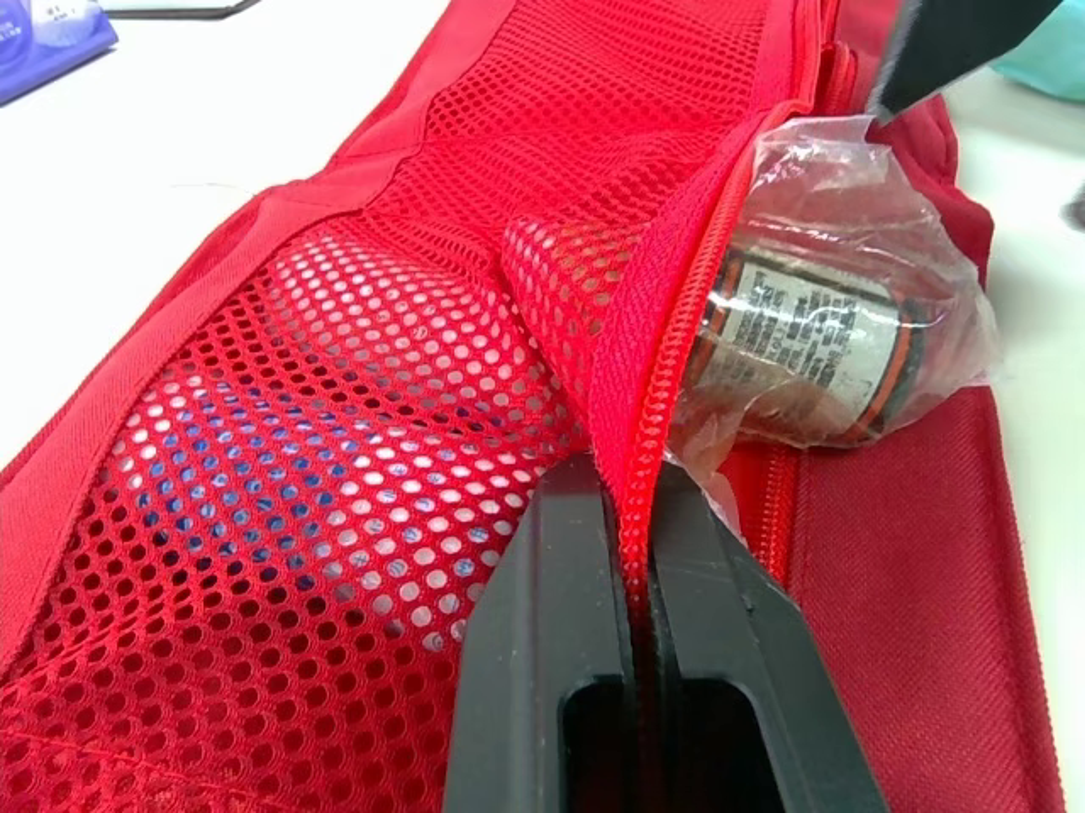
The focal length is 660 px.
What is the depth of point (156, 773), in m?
0.077
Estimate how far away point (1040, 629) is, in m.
0.097
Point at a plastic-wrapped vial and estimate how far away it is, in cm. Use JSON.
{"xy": [812, 331], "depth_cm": 11.0}
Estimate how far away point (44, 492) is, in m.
0.104
